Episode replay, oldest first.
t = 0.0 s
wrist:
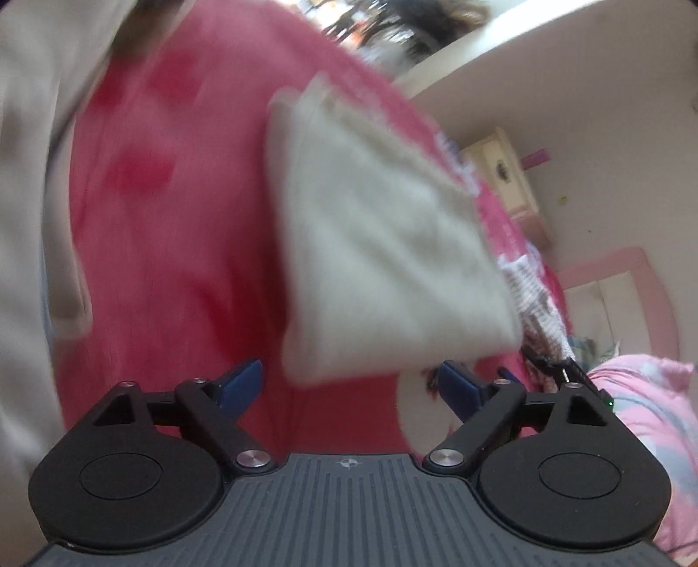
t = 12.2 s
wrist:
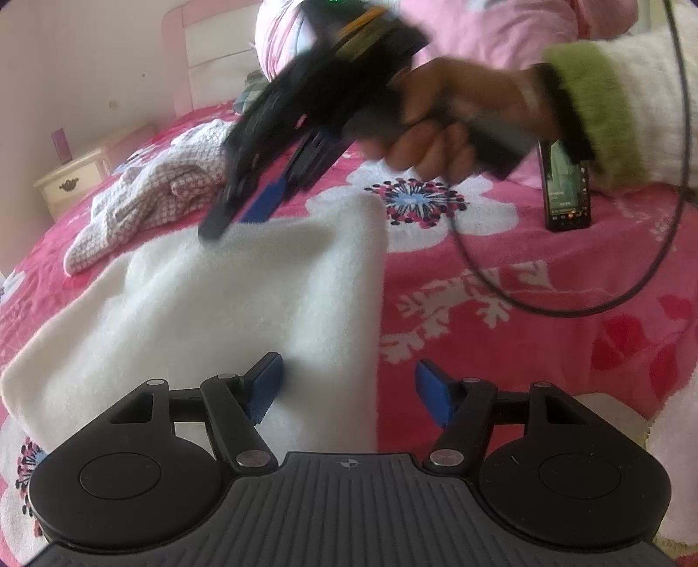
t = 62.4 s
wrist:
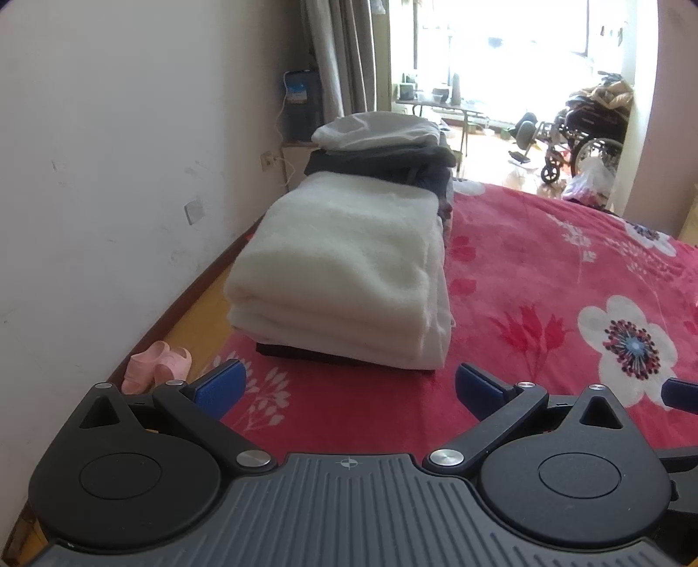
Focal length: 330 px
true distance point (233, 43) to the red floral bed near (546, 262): 1345 mm.
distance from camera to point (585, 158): 1589 mm.
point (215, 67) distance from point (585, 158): 2129 mm.
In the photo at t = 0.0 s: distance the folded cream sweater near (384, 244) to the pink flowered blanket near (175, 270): 147 mm.
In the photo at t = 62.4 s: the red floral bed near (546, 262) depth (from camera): 549 mm.
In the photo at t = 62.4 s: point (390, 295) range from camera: 295 mm.
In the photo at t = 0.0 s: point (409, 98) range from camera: 1452 mm.
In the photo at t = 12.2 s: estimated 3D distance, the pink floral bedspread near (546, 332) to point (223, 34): 1340 mm.
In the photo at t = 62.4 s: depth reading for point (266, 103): 1308 mm.
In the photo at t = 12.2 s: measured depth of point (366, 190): 425 mm.
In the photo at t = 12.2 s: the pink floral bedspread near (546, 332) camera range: 233 mm.
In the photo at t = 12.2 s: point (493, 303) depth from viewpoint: 259 mm.
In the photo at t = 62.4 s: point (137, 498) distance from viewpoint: 41 mm.
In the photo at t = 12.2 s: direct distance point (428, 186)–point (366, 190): 84 mm.
